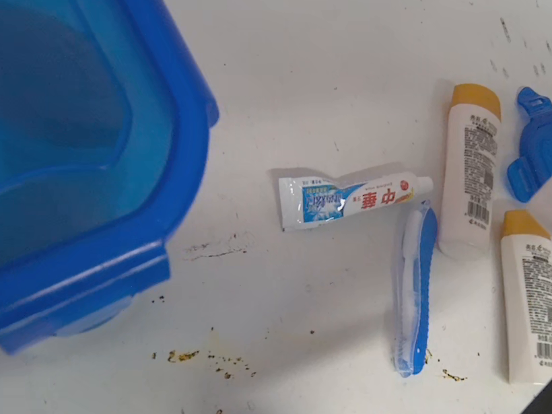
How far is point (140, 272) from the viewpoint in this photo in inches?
3.78

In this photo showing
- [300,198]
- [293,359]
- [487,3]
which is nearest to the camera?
[293,359]

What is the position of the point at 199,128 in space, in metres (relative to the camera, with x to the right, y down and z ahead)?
(-0.016, -0.015, 0.107)

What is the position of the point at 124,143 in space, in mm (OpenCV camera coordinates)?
(-32, -12, 107)

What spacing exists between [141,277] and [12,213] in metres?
0.026

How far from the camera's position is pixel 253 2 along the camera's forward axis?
313 mm

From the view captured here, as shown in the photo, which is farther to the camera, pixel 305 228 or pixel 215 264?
pixel 305 228

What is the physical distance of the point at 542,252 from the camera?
30.5 centimetres

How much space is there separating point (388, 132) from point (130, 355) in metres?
0.214

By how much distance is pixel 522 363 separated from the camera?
0.903 feet

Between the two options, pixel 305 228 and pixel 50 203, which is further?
pixel 305 228

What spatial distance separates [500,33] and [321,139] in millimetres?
210

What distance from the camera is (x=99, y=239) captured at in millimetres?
94

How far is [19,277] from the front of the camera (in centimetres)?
8.7

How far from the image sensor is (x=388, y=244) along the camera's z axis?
290 mm

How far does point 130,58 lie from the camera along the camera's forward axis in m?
0.112

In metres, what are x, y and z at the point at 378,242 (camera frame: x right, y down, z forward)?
(0.068, 0.023, 0.289)

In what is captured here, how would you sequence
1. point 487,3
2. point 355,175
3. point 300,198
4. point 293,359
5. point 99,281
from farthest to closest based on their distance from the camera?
point 487,3, point 355,175, point 300,198, point 293,359, point 99,281

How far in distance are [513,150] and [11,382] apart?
14.31 inches

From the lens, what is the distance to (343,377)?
249mm

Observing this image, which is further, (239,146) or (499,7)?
(499,7)

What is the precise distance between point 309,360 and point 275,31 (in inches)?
7.70

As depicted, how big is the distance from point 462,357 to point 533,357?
46 millimetres
